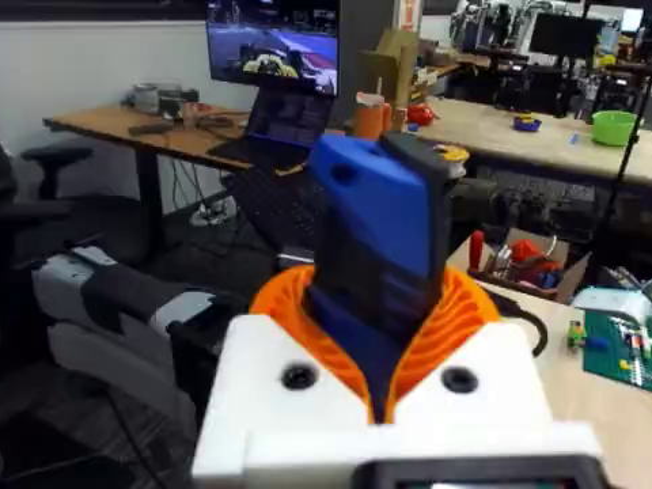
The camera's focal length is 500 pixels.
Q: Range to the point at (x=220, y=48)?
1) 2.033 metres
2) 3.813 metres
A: 1
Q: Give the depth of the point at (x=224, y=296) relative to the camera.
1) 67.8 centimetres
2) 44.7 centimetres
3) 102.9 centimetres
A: 2
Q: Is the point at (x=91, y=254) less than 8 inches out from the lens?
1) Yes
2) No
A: 2
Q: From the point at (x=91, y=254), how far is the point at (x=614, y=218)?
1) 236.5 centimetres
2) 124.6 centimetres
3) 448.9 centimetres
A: 1
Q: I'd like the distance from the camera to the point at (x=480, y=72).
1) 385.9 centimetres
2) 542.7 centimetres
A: 1
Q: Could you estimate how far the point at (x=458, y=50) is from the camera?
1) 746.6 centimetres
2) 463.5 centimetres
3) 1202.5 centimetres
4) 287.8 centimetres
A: 2
